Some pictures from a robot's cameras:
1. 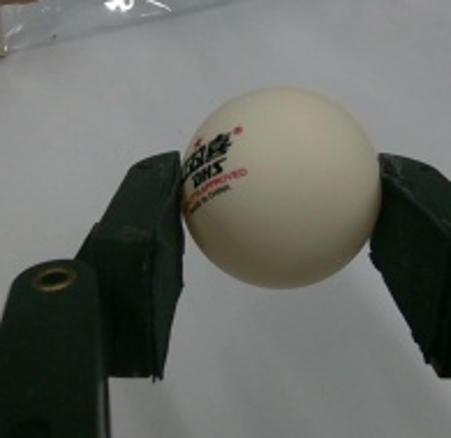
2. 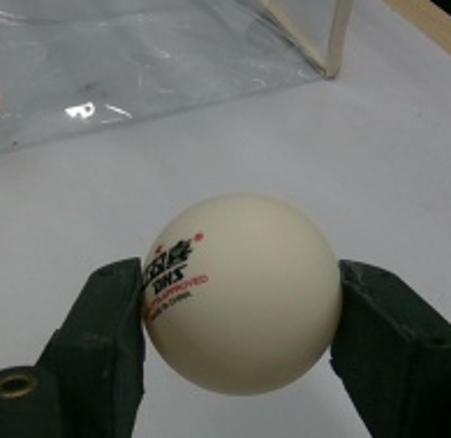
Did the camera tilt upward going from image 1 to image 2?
yes
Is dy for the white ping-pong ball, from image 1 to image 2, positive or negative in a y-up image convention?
negative
